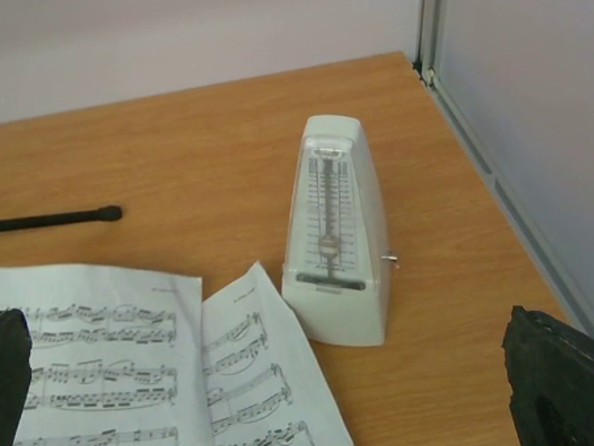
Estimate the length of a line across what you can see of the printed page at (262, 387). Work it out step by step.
True size ≈ 9.3 cm
Edge pixels: (209, 411), (317, 364)
Apparent size = √((317 − 209)² + (411 − 364)²) = 118 px
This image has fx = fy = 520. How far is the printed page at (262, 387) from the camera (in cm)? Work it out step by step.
Distance = focal length × true size ÷ apparent size = 520 × 9.3 ÷ 118 = 41.0 cm
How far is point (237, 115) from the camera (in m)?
0.711
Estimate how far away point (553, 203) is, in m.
0.526
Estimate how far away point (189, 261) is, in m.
0.538
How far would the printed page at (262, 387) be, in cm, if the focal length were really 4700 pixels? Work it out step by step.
Distance = focal length × true size ÷ apparent size = 4700 × 9.3 ÷ 118 = 370.4 cm
